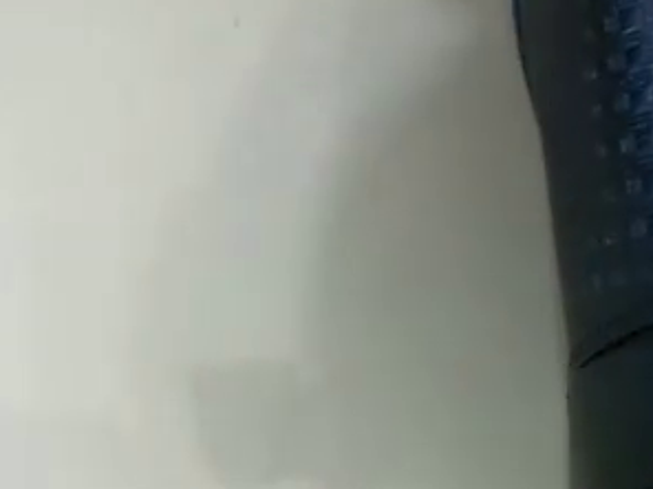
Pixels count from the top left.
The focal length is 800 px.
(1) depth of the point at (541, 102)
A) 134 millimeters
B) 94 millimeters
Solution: A
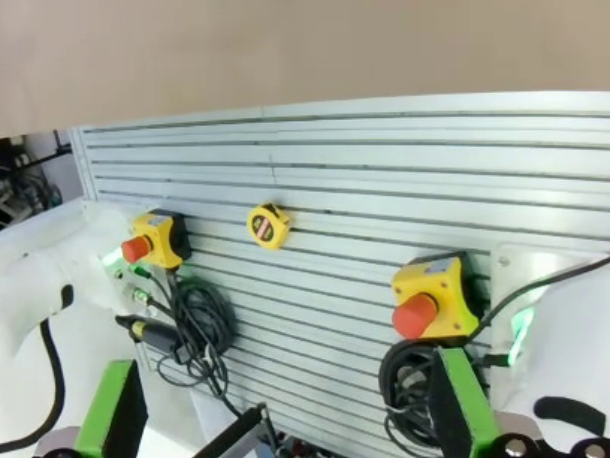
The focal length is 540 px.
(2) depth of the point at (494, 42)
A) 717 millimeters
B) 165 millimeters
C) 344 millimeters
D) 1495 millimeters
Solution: C
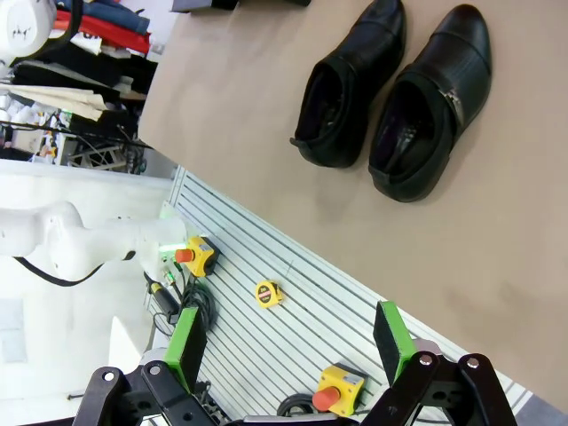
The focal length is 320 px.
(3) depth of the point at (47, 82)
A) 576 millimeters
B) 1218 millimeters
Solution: B
